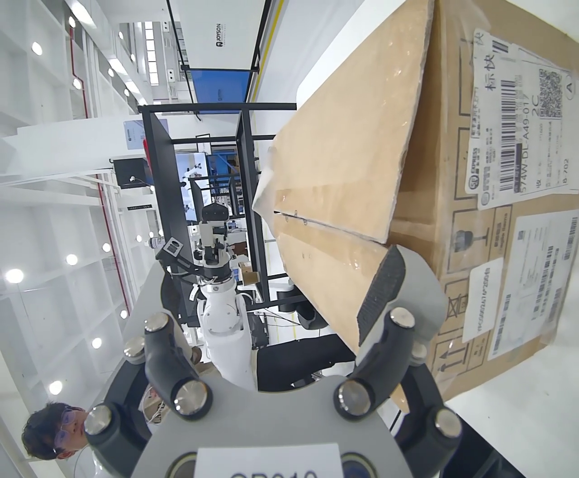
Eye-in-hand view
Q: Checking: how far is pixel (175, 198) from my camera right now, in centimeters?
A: 93.5
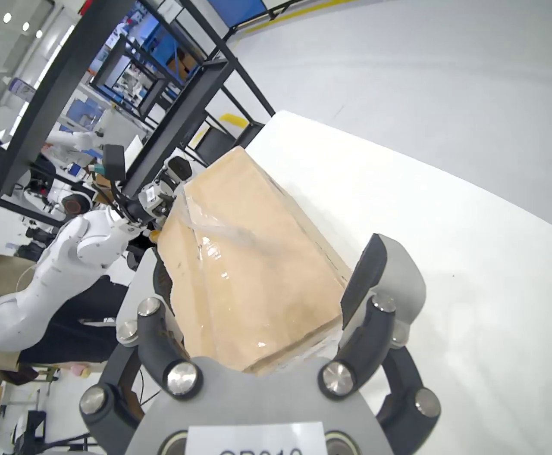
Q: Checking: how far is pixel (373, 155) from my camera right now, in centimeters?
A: 36.8
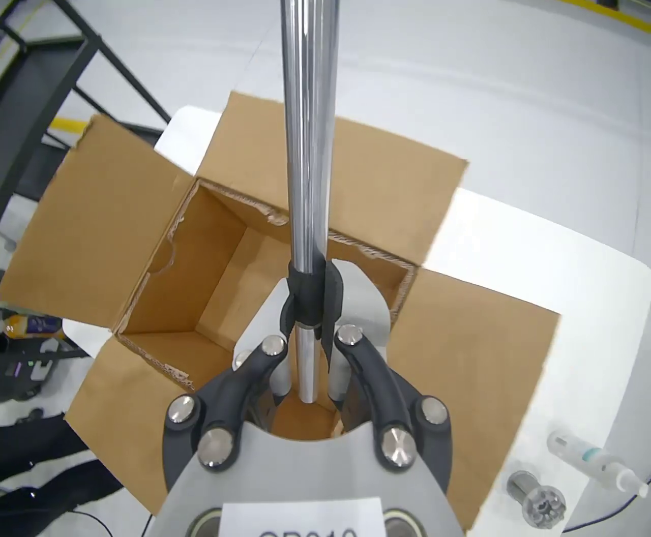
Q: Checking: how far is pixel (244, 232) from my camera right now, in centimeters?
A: 47.0
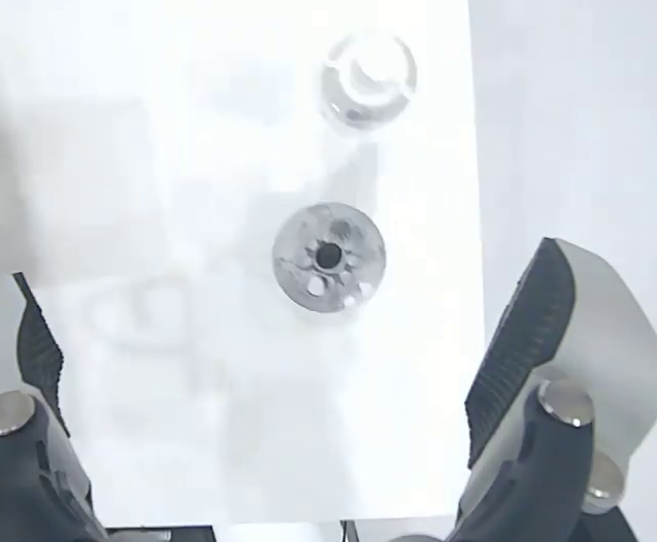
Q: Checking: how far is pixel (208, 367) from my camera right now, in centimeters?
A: 33.6
